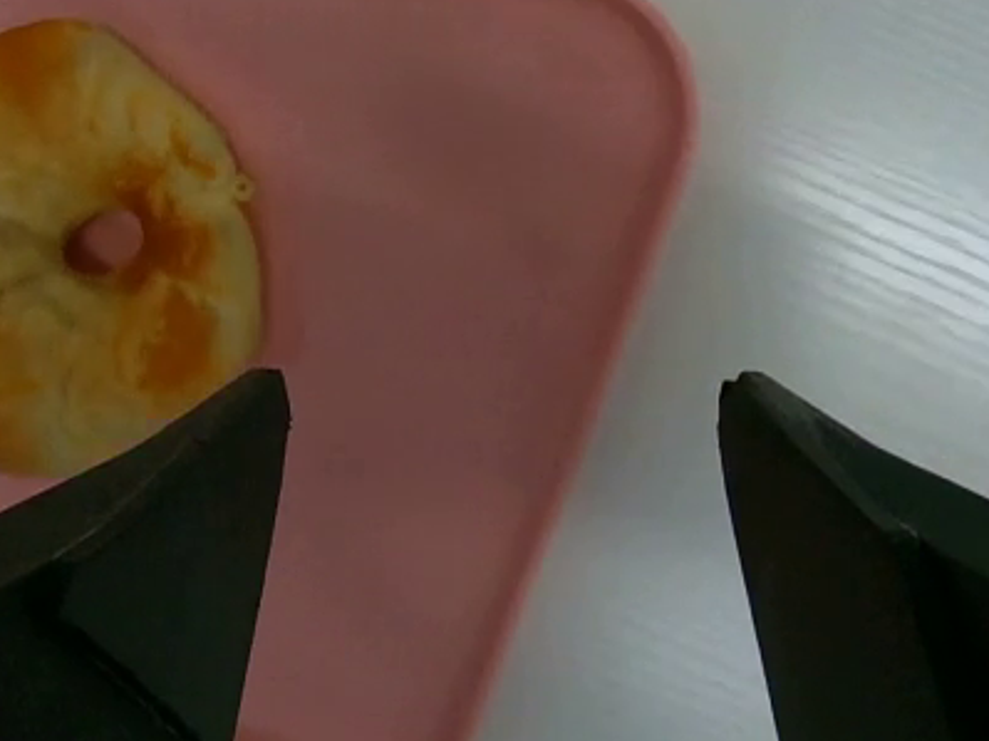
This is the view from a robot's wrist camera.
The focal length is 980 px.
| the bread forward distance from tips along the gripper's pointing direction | 0.07 metres |
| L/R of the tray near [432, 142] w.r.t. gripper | Left |
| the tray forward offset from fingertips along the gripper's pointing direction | 0.09 metres |
